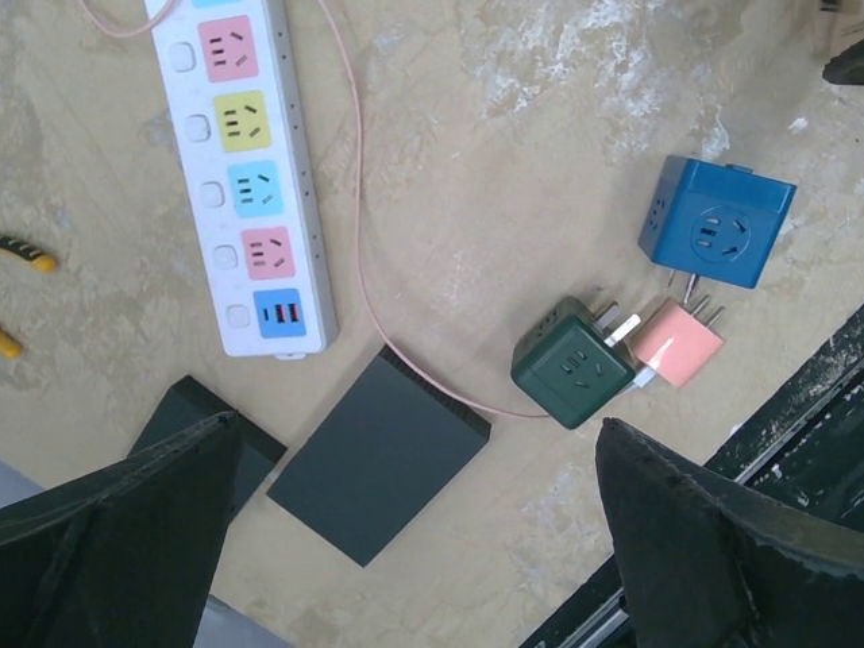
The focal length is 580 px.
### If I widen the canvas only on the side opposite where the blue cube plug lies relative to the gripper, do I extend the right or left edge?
left

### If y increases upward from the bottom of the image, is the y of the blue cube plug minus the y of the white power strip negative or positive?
negative

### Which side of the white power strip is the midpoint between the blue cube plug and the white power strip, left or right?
right

